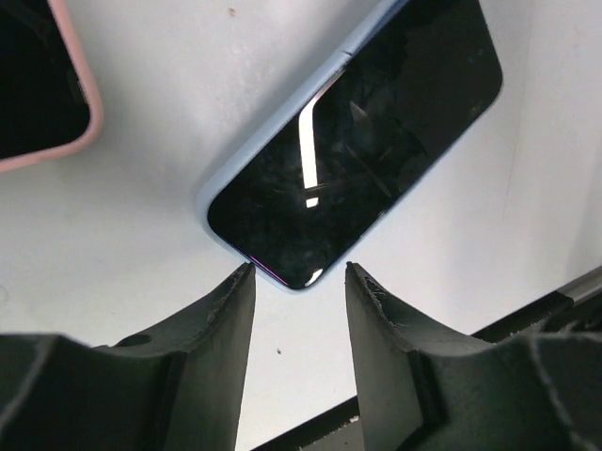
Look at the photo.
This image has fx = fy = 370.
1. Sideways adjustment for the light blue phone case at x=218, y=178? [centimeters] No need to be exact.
3 left
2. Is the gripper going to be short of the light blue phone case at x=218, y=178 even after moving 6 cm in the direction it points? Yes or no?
no
